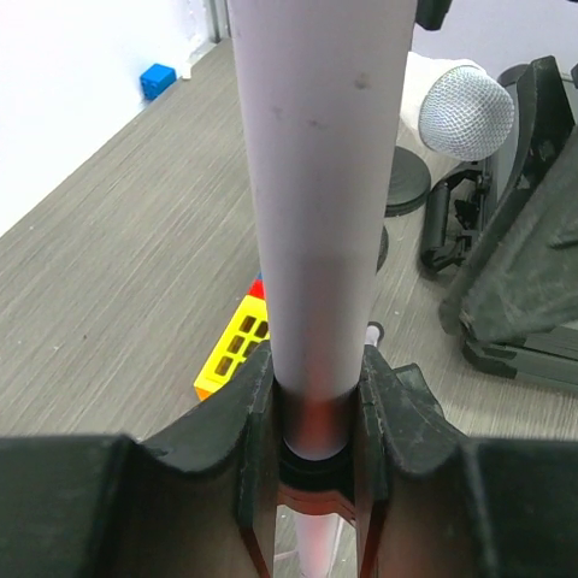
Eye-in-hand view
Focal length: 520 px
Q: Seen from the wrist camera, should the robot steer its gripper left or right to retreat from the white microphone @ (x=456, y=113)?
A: Left
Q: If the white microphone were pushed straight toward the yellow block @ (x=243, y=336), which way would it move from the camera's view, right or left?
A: Left
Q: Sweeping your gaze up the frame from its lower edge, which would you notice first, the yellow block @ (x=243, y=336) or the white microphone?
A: The yellow block
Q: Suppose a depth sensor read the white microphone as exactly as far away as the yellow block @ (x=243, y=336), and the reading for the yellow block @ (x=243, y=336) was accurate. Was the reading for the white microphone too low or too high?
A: Too high
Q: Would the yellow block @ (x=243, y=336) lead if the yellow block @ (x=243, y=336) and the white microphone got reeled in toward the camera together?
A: No
